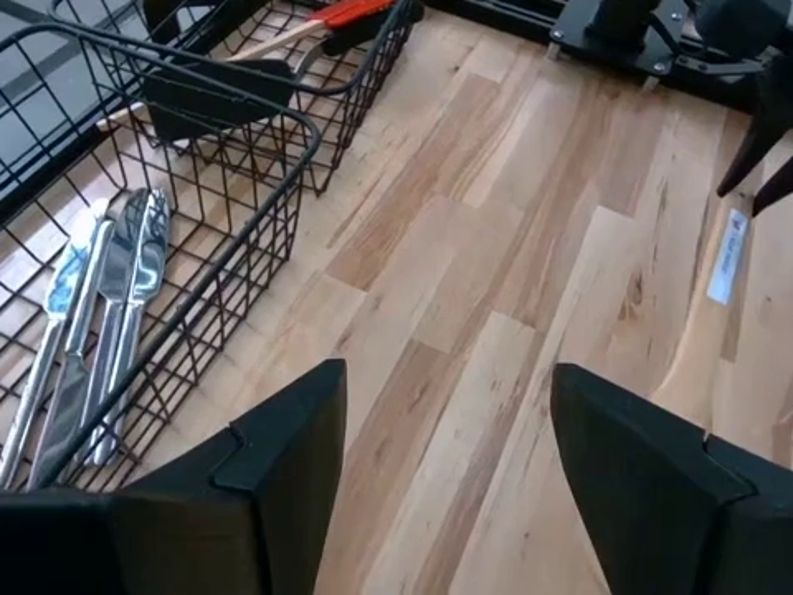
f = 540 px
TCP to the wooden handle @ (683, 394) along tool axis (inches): 9.2
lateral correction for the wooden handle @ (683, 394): right
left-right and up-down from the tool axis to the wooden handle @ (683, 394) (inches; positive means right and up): (7.3, -5.2)
